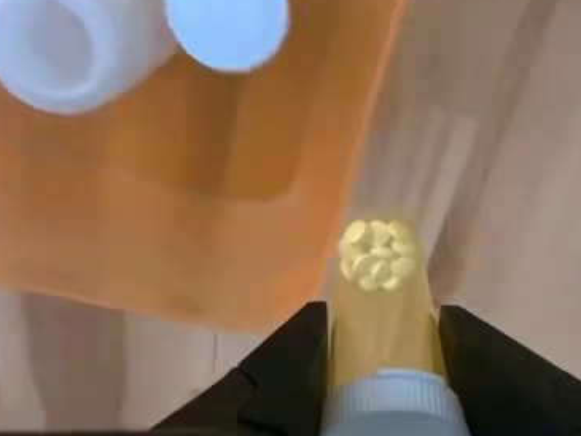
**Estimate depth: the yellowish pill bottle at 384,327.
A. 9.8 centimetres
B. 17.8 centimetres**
A. 9.8 centimetres

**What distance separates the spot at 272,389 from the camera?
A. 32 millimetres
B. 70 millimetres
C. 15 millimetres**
B. 70 millimetres

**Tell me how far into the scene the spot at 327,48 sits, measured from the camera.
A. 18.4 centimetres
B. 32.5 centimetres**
A. 18.4 centimetres

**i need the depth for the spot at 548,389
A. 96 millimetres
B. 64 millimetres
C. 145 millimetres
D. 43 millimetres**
B. 64 millimetres

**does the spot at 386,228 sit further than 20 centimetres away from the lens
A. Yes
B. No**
B. No

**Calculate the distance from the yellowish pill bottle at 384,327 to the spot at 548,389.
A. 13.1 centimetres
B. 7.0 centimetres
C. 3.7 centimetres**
C. 3.7 centimetres

